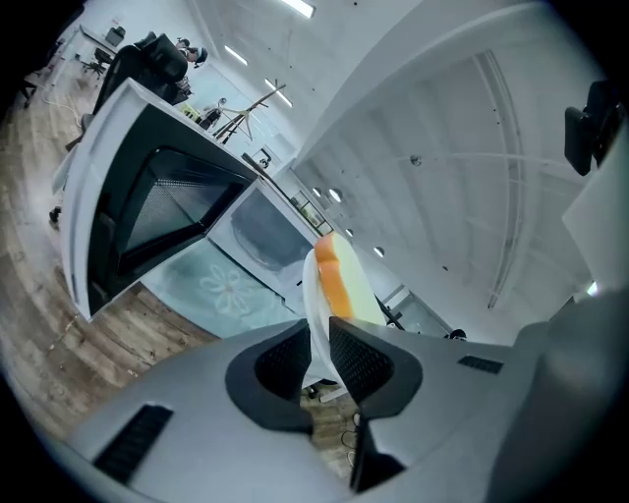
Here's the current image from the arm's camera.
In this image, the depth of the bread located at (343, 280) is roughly 12.8 cm.
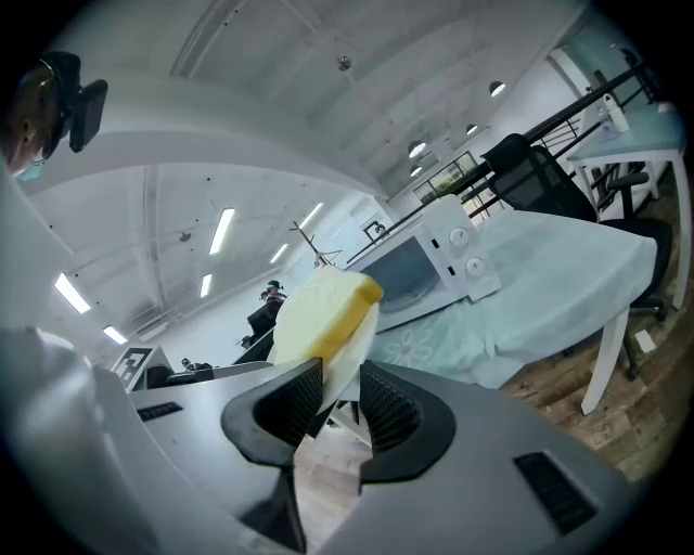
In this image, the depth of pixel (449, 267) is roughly 35.6 cm.
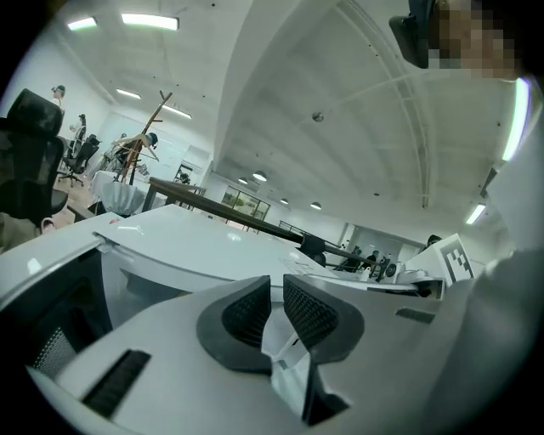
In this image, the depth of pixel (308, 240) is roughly 103.9 cm.
